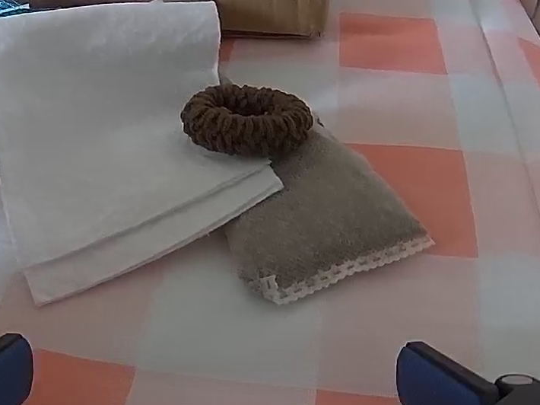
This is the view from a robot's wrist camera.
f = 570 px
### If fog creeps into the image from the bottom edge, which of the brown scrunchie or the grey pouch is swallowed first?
the grey pouch

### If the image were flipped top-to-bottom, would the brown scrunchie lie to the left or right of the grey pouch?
left

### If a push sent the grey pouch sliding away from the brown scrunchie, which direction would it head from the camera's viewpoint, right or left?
right

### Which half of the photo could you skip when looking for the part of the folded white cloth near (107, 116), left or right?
right

